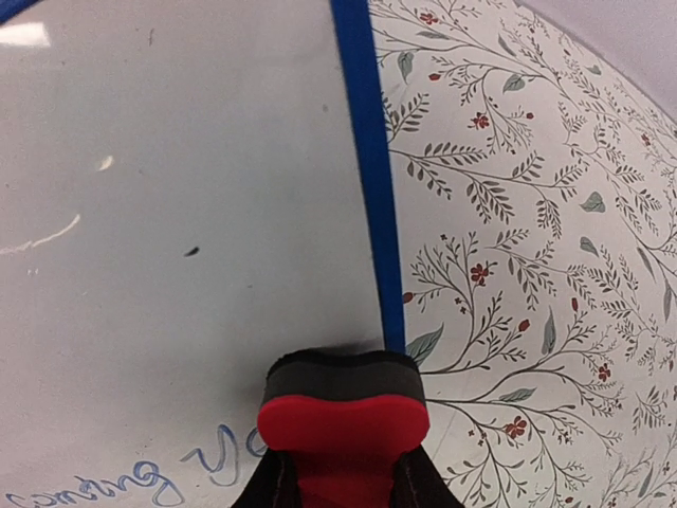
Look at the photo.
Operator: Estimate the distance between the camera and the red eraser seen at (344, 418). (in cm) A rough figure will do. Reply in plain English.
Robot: The red eraser seen at (344, 418) sits about 7 cm away.
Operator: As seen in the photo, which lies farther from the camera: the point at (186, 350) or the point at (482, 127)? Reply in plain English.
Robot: the point at (482, 127)
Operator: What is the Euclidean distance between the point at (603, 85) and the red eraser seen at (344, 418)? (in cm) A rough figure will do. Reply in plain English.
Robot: It comes to 40 cm.
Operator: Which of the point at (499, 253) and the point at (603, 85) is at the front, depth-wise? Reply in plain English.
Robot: The point at (499, 253) is closest.
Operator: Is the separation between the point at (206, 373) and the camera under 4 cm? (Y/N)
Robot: N
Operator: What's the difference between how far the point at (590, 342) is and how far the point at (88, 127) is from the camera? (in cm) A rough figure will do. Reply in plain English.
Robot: by 18 cm
